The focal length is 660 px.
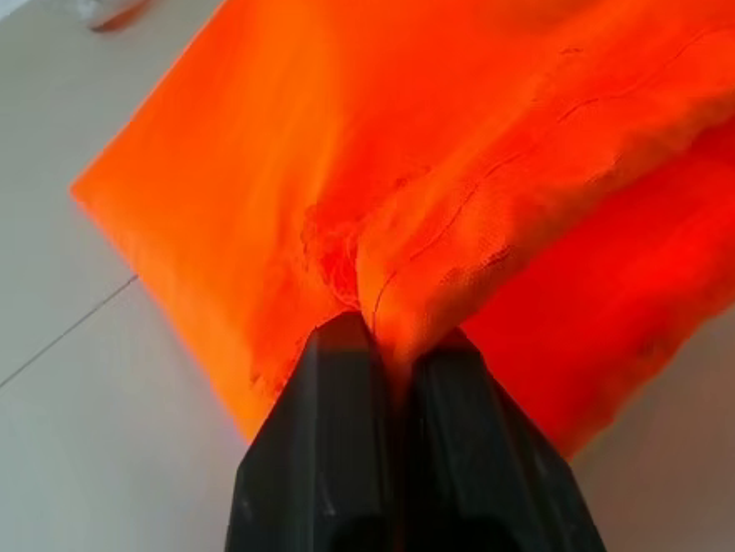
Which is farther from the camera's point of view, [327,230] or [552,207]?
[327,230]

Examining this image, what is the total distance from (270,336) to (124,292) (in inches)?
4.58

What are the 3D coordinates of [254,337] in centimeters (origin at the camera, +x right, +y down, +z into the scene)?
(-2.1, 1.2, 12.3)

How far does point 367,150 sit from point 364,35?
3.6cm

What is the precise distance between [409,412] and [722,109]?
0.209 feet

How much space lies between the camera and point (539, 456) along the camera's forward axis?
67 millimetres

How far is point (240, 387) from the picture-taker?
124 mm

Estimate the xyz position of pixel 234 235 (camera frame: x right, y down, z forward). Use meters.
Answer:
(-0.030, -0.009, 0.149)

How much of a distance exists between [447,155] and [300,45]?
6.9cm

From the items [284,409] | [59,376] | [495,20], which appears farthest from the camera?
[59,376]

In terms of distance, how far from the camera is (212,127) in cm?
18.2

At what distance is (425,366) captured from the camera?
0.073m

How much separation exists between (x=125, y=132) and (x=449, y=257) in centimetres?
16.5

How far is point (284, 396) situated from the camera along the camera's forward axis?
72 millimetres

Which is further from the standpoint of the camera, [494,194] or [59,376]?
[59,376]

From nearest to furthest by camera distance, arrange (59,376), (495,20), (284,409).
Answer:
(284,409)
(495,20)
(59,376)

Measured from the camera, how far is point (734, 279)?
0.352 ft

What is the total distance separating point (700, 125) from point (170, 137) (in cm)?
14.6

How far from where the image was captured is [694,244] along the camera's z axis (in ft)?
0.359

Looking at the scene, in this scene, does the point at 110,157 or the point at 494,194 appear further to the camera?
the point at 110,157

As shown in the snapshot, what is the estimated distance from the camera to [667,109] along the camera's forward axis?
95 millimetres

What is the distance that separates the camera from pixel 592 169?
0.286ft

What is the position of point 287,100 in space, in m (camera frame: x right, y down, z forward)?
(-0.019, -0.041, 0.156)
